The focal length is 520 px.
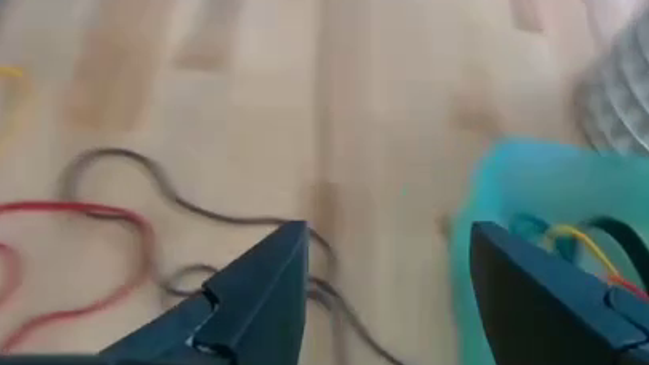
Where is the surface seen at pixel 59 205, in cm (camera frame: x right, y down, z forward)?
(-12.6, 1.1, 25.6)

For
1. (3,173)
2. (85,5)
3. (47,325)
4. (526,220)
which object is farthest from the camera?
(85,5)

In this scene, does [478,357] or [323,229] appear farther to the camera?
[323,229]

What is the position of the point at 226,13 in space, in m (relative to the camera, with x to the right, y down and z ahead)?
(-0.062, -0.108, 0.332)

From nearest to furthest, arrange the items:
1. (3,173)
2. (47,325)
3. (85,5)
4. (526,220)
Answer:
(47,325), (3,173), (526,220), (85,5)

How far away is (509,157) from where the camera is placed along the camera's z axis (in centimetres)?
23.8

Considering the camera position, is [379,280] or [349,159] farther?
[349,159]

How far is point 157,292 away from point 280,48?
16.4 cm

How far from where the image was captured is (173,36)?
317 millimetres

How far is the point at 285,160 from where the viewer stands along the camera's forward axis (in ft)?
0.945

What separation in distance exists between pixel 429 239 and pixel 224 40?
17.2 centimetres

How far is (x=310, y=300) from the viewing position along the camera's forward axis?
254 mm

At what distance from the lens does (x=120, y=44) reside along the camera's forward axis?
307 mm

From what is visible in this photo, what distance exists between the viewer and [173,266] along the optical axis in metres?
0.251

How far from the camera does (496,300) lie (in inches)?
3.60

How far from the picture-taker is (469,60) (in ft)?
1.147

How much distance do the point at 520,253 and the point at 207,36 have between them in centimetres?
27.6

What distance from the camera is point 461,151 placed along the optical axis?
1.022 feet

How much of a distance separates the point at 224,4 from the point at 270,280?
0.965ft

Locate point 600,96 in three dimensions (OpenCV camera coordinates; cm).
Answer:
(17.4, -5.4, 31.6)

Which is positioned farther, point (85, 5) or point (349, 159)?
point (85, 5)

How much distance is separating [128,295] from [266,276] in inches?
7.27

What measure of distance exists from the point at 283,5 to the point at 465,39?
129 mm
